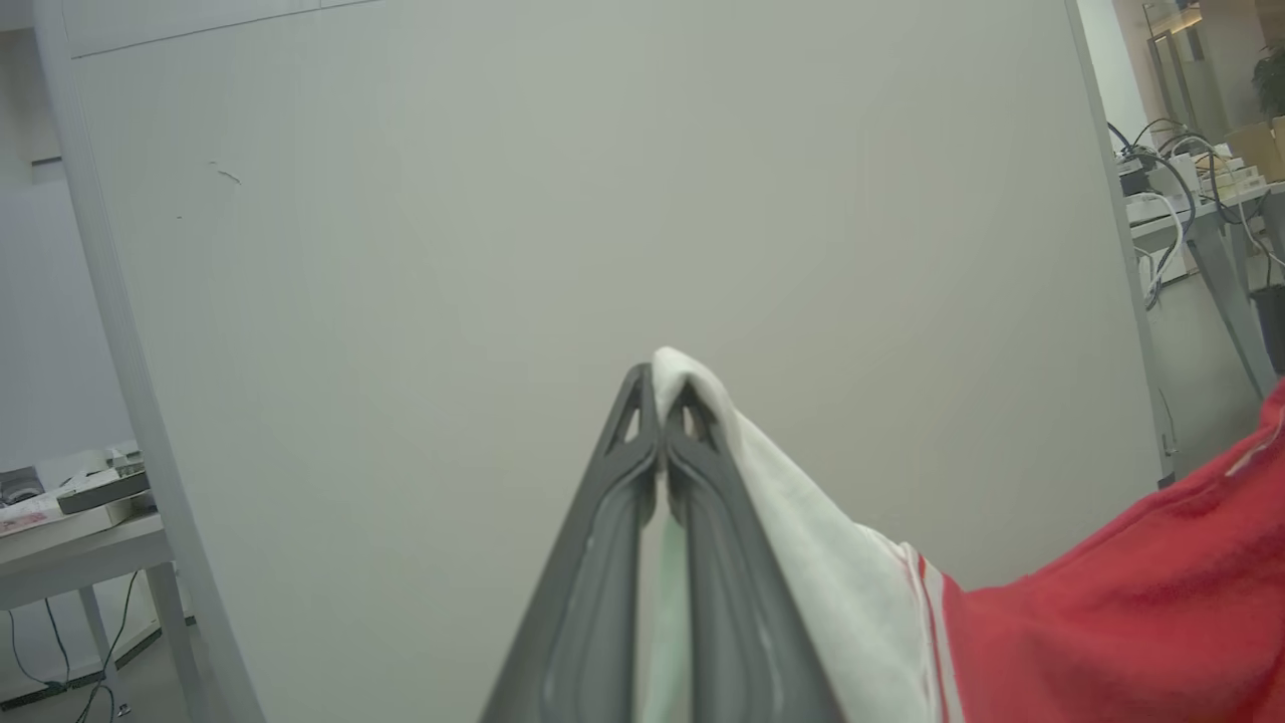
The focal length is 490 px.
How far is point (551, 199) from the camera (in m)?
0.531
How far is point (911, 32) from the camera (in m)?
0.604
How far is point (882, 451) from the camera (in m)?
0.586
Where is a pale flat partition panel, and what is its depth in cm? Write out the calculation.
Location: (602, 200)
Edges: (119, 361), (1143, 361)
Size in pixels = 1143 − 119 = 1024 px
Actual size ≈ 123.7 cm
Distance = focal length × actual size / size in pixels = 490 × 123.7 / 1024 = 59.2 cm
